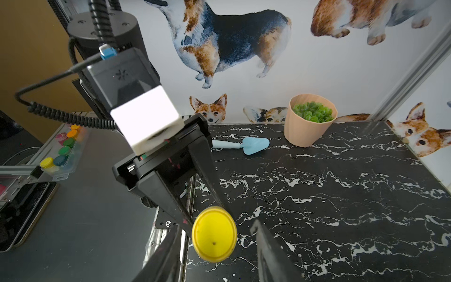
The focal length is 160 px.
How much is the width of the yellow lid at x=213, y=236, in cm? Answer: About 3.2 centimeters, judging by the image.
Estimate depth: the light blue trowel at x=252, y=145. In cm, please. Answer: It's roughly 53.5 centimeters from the lens.
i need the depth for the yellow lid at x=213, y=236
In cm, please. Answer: Close to 11.2 centimeters.
